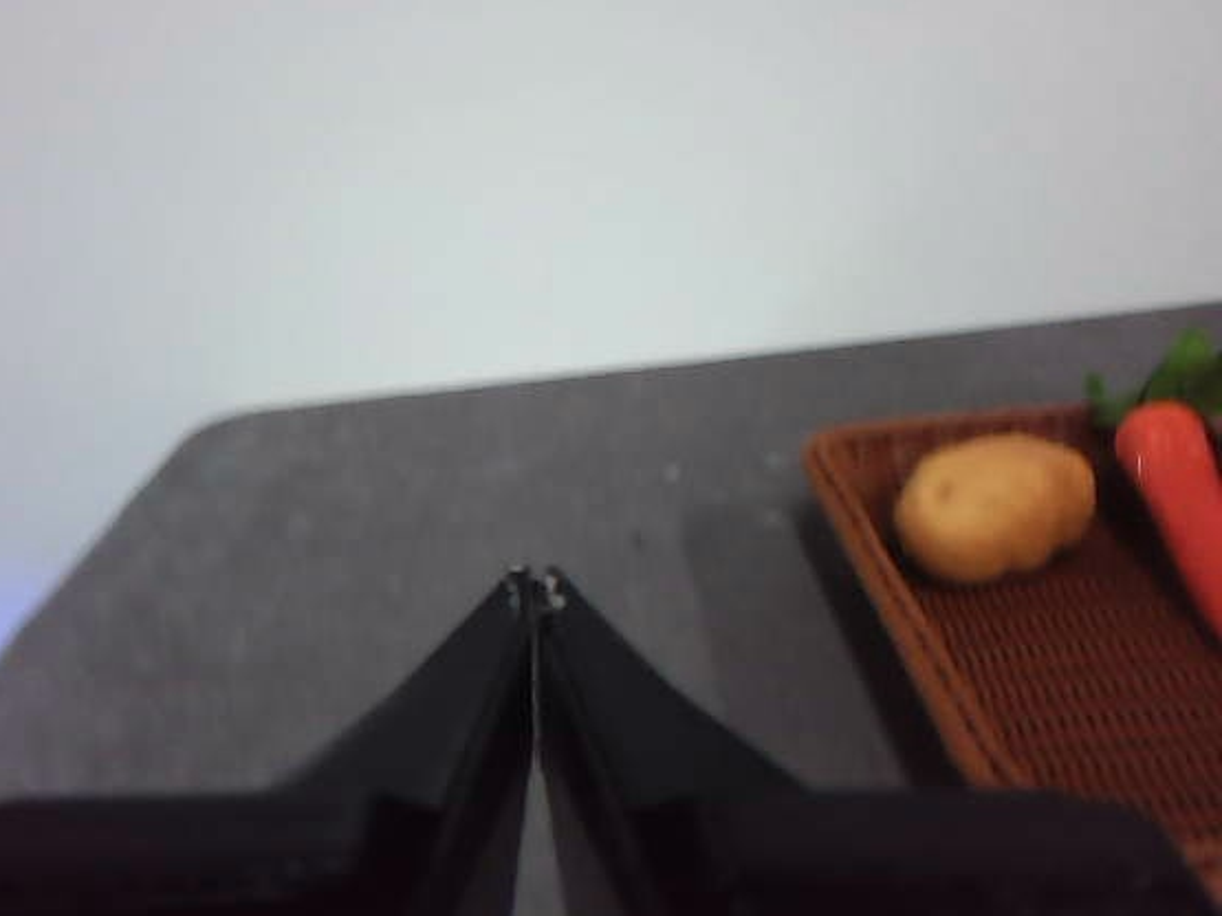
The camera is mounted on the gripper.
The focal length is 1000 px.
Q1. What's the tan potato's width? (Unit: meters)
A1. 0.063 metres

Q2. The wicker basket at 1068,674 to the tan potato at 985,509, how far? (Unit: meters)
A2. 0.073 metres

Q3. How long do you think the tan potato is? (Unit: meters)
A3. 0.088 metres

Q4. Distance of the wicker basket from the lens? (Unit: meters)
A4. 0.391 metres

